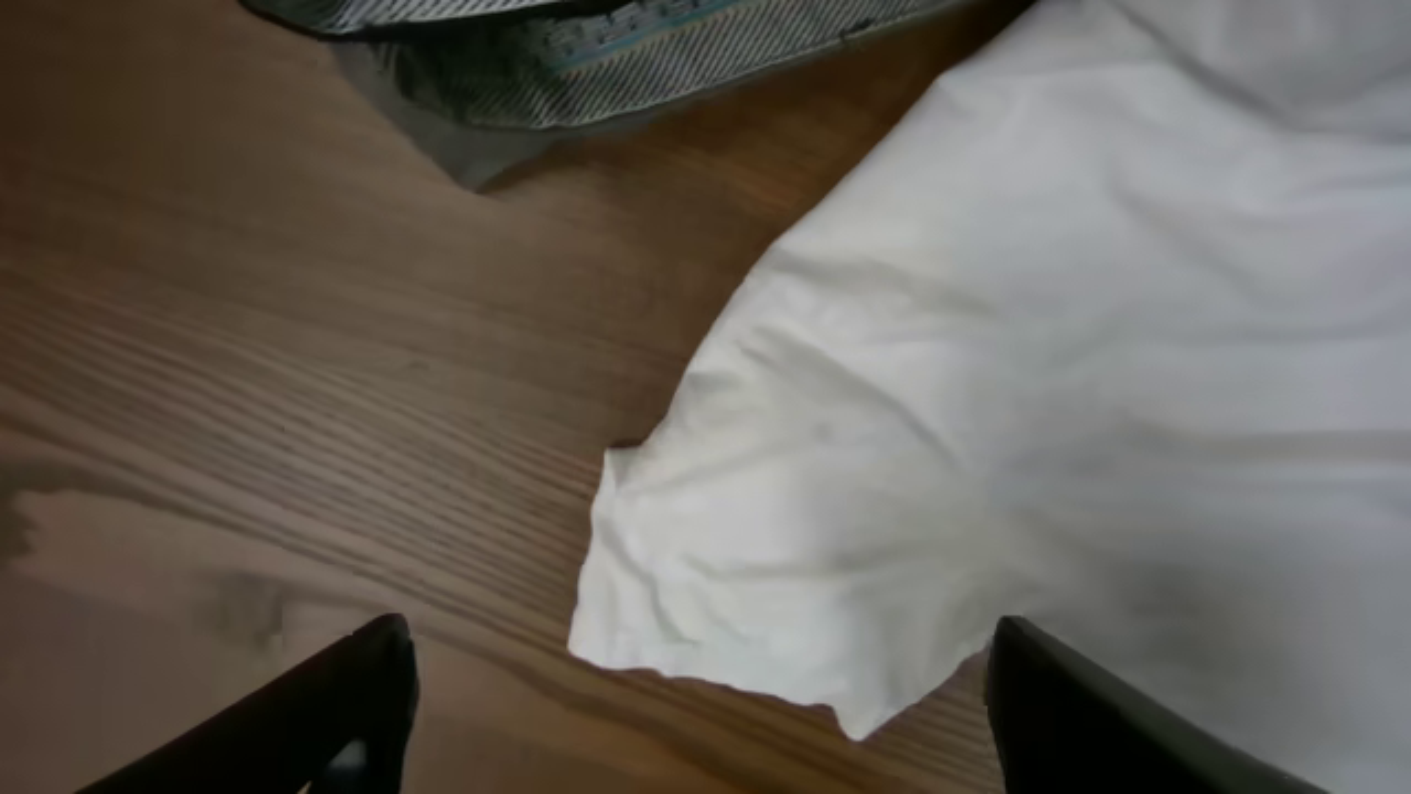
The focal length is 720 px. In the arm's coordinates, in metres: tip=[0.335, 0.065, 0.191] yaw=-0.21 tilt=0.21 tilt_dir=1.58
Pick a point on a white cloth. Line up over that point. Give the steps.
White cloth: at (1041, 409)
Going straight down, the gripper lands at: (728, 357)
Error right in the image ~ 0.129 m
Error up in the image ~ -0.019 m
Image right, in the arm's axes = (cos(yaw), sin(yaw)) = (cos(-0.21), sin(-0.21)) = (0.978, -0.208)
Image up, in the arm's axes = (-sin(yaw), cos(yaw)) = (0.208, 0.978)
Move = error right * image right + error up * image up = 0.129 * (0.978, -0.208) + (-0.019) * (0.208, 0.978) = (0.122, -0.045) m
Goal = tip + move = (0.335, 0.065) + (0.122, -0.045) = (0.457, 0.020) m
Distance to move = sqrt(0.122**2 + (-0.045)**2) = 0.130 m
Lined up already (within 0.02 m)? 0.130 >= 0.02, so no
